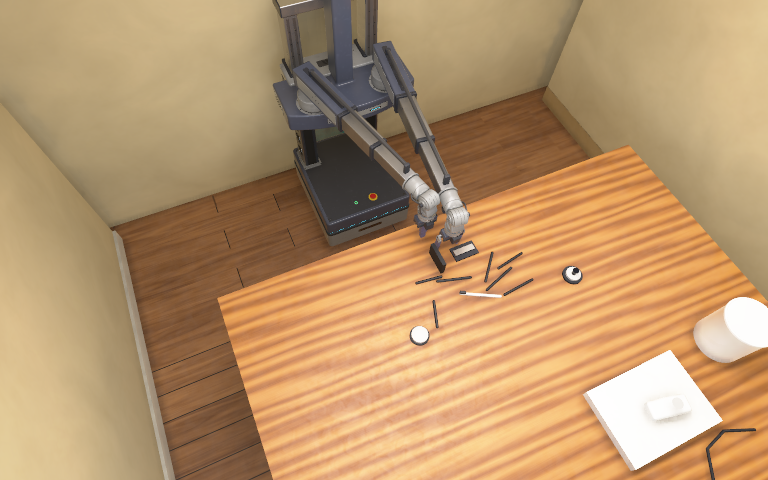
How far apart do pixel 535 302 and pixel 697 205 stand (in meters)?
1.320

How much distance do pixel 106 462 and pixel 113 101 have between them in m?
1.475

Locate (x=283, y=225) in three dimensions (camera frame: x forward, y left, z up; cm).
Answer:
(284.8, 57.9, 8.4)

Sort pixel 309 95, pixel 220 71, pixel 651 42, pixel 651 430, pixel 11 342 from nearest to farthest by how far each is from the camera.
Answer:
pixel 11 342
pixel 651 430
pixel 309 95
pixel 220 71
pixel 651 42

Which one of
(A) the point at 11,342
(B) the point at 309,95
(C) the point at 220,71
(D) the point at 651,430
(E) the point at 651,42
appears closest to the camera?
(A) the point at 11,342

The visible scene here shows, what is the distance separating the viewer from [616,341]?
1785 mm

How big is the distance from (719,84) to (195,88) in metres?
2.380

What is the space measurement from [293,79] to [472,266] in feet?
3.698

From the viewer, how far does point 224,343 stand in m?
2.492

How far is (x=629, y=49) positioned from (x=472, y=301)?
1.732 m

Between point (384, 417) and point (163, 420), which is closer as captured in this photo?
point (384, 417)

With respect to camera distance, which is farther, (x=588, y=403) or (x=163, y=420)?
(x=163, y=420)

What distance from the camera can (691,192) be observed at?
2.549 metres

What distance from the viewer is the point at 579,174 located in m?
2.161

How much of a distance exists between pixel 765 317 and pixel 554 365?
2.304 ft

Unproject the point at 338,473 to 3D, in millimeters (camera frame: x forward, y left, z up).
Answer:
(1542, 142, -729)

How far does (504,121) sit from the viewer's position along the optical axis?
3.304 m

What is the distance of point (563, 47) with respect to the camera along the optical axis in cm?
320.8

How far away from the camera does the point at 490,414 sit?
1.645 metres

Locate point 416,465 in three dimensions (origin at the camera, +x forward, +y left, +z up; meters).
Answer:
(1.560, -0.103, -0.712)

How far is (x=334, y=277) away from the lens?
187.8 centimetres

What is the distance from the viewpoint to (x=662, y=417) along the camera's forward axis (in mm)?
1593

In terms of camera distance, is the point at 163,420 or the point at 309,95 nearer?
the point at 309,95
